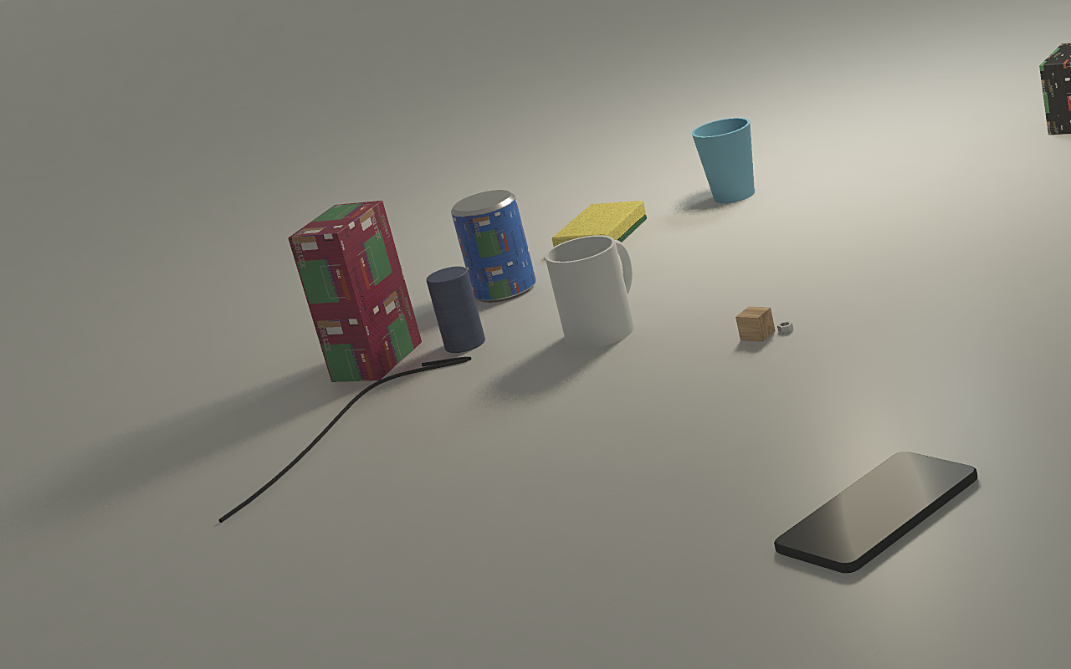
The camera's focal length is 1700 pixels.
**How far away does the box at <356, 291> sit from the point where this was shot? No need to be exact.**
Around 1.7 metres

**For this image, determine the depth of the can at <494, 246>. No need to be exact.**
Around 1.9 metres

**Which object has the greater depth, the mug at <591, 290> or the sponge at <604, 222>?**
The sponge

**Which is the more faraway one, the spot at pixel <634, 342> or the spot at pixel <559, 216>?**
The spot at pixel <559, 216>

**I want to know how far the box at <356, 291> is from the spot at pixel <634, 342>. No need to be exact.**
Around 0.3 metres

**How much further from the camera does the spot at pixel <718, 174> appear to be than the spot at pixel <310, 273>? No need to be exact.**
Around 0.3 metres

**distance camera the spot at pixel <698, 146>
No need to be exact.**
Around 2.0 metres

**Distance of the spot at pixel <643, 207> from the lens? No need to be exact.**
Around 2.1 metres

